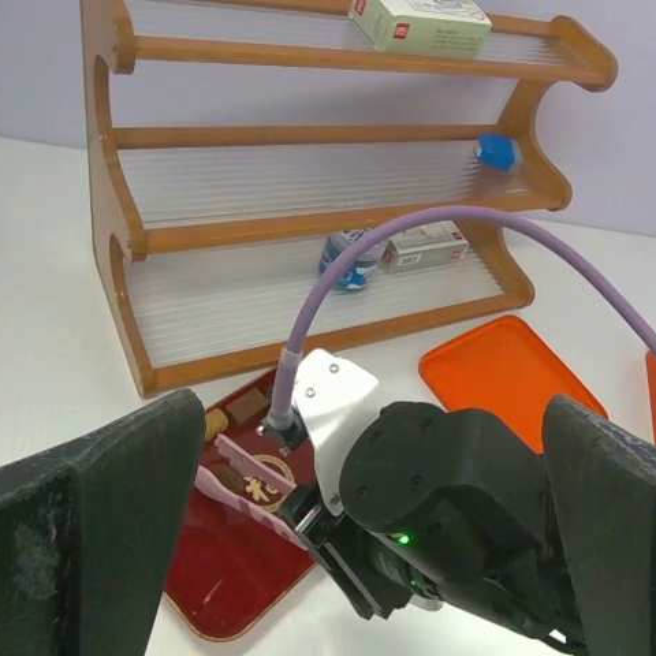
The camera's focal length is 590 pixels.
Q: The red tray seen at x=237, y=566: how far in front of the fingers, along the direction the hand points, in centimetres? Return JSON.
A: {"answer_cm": 7.1}
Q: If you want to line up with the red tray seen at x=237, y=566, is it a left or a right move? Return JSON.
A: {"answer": "left"}
